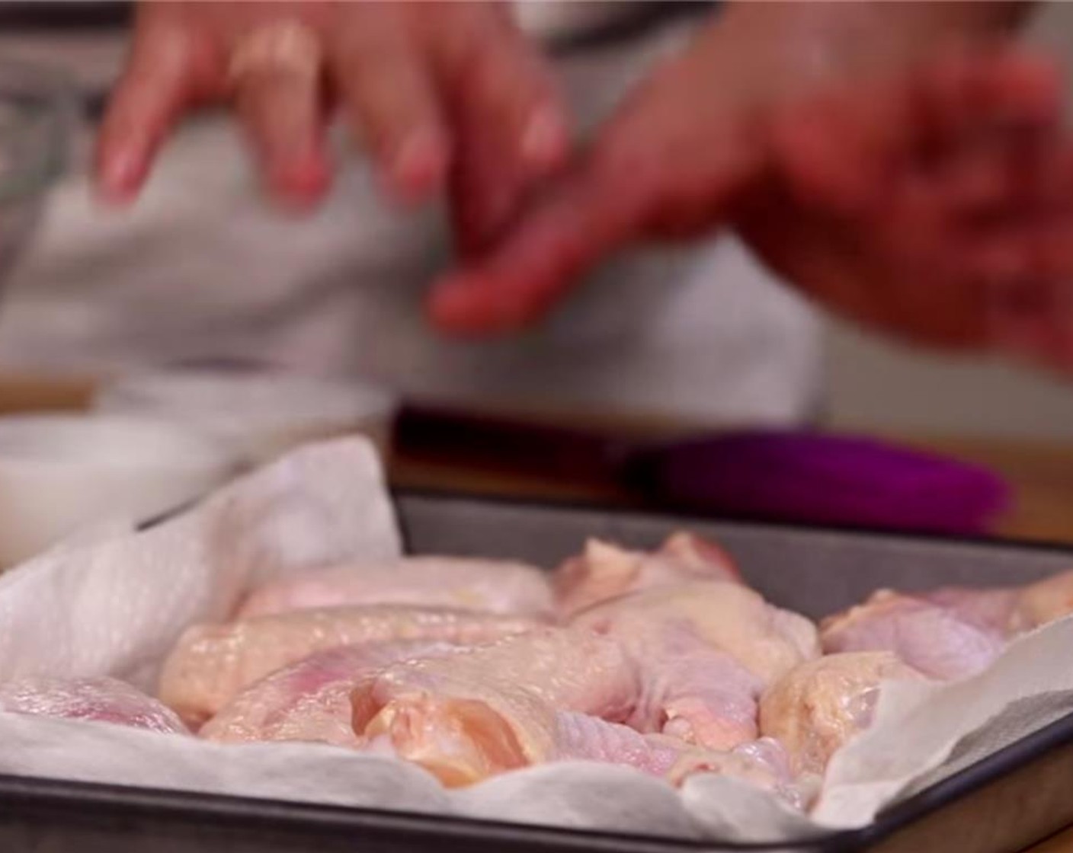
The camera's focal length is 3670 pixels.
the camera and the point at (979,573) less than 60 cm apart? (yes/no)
No

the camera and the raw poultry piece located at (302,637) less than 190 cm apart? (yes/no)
Yes

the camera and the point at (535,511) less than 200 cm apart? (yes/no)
Yes

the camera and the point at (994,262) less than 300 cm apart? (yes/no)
Yes

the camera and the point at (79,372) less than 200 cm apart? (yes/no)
Yes

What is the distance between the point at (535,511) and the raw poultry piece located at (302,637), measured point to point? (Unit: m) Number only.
0.124

